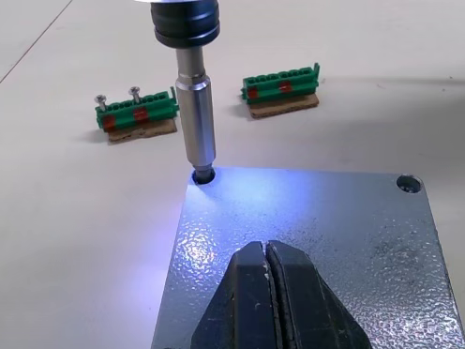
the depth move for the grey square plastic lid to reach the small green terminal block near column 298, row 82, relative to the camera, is farther
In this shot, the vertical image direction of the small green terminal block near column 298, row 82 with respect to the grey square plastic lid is up.
